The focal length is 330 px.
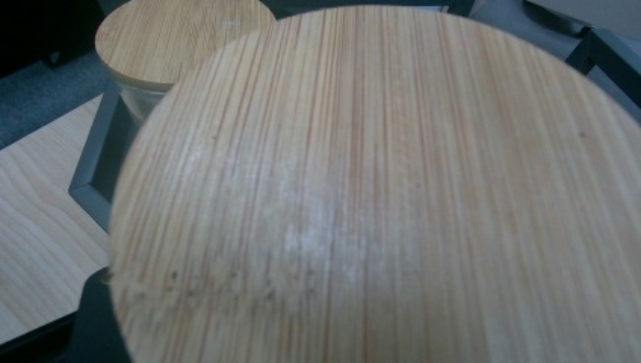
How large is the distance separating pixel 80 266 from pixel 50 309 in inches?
1.33

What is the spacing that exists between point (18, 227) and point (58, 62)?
1.295 meters

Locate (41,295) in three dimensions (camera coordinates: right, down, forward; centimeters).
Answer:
(-21.2, 8.7, 24.9)

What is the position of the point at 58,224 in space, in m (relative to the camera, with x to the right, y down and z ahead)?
(-0.227, 0.038, 0.282)

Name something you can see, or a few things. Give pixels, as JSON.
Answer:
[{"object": "bamboo lid", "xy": [378, 188]}]

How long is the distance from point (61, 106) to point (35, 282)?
1.131 m

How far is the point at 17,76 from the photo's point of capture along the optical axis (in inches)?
46.52

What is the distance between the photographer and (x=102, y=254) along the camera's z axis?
10.58 inches

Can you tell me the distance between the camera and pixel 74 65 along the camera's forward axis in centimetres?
122.8

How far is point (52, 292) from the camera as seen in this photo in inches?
9.86

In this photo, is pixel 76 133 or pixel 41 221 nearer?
pixel 41 221

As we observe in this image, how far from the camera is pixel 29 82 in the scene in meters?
1.168

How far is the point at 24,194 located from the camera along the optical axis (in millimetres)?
298

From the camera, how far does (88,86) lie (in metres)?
1.168

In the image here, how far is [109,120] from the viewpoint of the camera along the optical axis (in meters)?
0.176

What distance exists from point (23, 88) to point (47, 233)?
1.250 meters
